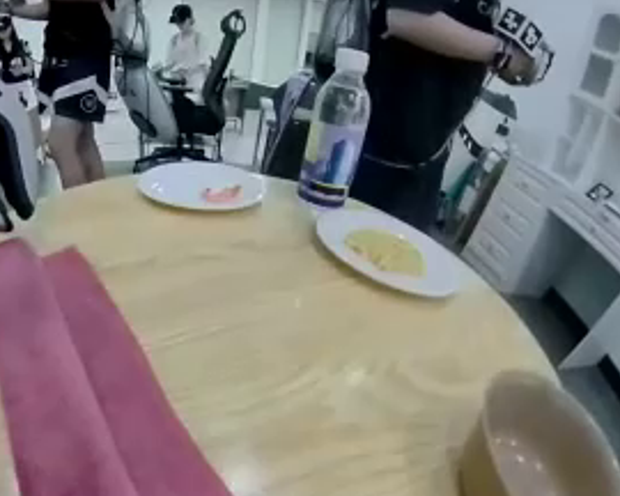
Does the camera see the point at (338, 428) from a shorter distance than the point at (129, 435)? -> No.
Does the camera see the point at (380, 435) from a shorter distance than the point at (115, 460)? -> No.
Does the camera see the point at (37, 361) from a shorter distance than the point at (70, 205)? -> Yes.
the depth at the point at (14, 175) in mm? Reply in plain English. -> Looking through the camera, the point at (14, 175) is about 212 mm away.
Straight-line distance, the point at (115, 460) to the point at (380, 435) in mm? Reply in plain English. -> The point at (115, 460) and the point at (380, 435) are 154 mm apart.
